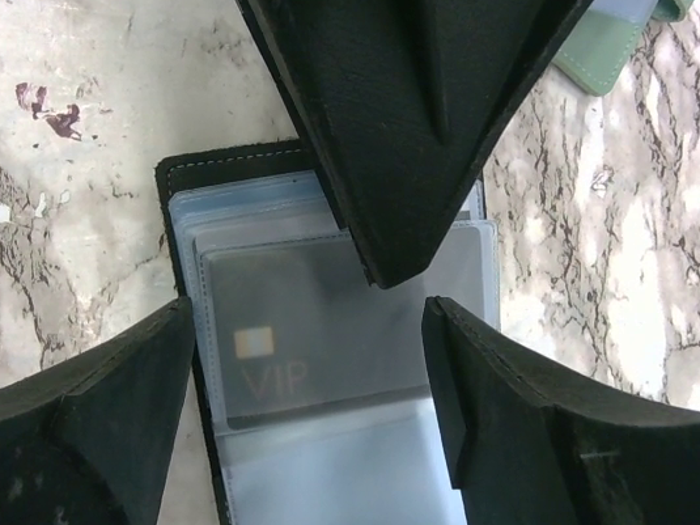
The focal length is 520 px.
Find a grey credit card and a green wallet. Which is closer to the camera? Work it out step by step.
Grey credit card: at (312, 338), depth ≈ 15.4 cm
Green wallet: at (597, 50), depth ≈ 17.8 cm
Depths: 15.4 < 17.8
Answer: grey credit card
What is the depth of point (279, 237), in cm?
15.2
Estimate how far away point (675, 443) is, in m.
0.045
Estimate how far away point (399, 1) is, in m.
0.084
